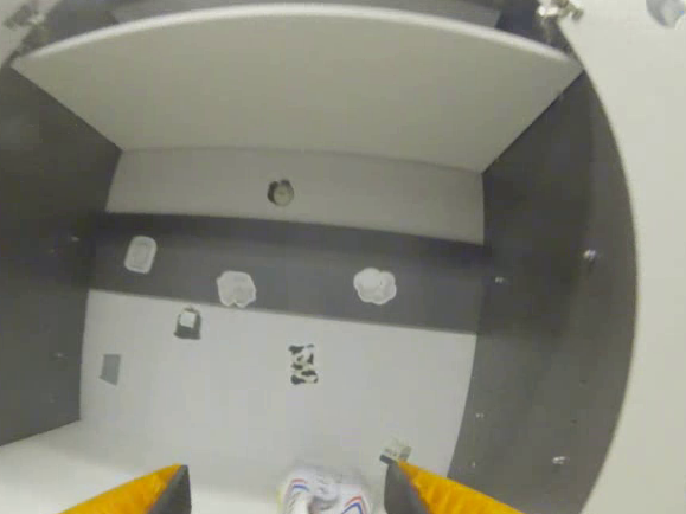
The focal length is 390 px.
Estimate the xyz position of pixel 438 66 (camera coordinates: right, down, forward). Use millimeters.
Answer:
(90, -193, 292)

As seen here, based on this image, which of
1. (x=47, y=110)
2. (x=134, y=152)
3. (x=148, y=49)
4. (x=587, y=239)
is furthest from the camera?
(x=134, y=152)

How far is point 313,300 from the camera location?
17.48 inches

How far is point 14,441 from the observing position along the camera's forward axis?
249mm

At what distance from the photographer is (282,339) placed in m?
0.434

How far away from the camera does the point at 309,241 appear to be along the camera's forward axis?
45.7cm

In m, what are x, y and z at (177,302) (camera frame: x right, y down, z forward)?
(-0.205, 0.061, 0.435)

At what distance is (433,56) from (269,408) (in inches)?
18.05

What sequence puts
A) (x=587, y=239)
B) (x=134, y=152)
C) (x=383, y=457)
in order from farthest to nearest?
(x=134, y=152) > (x=383, y=457) > (x=587, y=239)

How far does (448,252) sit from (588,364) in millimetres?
276

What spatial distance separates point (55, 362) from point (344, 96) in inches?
19.01

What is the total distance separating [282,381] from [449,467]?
0.830ft

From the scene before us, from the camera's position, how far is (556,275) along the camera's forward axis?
26.9 centimetres

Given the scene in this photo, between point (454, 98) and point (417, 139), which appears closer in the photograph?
point (454, 98)

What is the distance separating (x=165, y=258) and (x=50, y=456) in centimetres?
31.1

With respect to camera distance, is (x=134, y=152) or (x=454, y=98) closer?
(x=454, y=98)

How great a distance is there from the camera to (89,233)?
0.422 metres

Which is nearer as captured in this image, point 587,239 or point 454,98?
point 587,239

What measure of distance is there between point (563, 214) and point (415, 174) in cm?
24.6

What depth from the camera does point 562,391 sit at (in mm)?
222

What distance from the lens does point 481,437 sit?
1.098 ft

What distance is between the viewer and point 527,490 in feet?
0.691

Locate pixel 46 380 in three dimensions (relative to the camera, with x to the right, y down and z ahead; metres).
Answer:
(-0.353, 0.157, 0.328)
